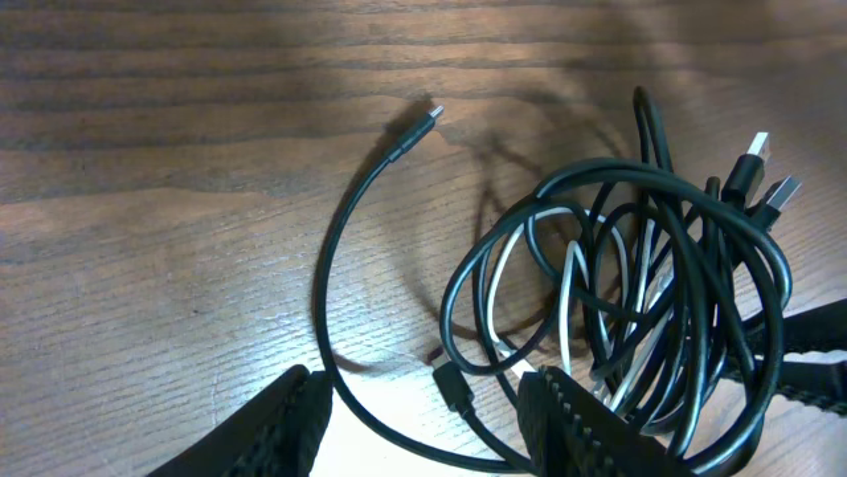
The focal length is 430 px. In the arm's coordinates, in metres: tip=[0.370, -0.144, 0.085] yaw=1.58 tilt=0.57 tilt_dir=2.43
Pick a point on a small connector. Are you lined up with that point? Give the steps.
Small connector: at (451, 382)
Spot straight below the gripper: (337, 310)
Offset right in the image ≈ 0.052 m
Offset up in the image ≈ -0.036 m
Image right, in the arm's axes = (cos(yaw), sin(yaw)) = (cos(1.58), sin(1.58)) = (-0.009, 1.000)
Image up, in the arm's axes = (-sin(yaw), cos(yaw)) = (-1.000, -0.009)
Move = offset right * image right + offset up * image up = 0.052 * (-0.009, 1.000) + (-0.036) * (-1.000, -0.009) = (0.036, 0.052) m
Goal = tip + move = (0.370, -0.144) + (0.036, 0.052) = (0.406, -0.092) m
Length of the move = sqrt(0.036^2 + 0.052^2) = 0.063 m
Lined up (within 0.02 m)? 0.063 >= 0.02, so no
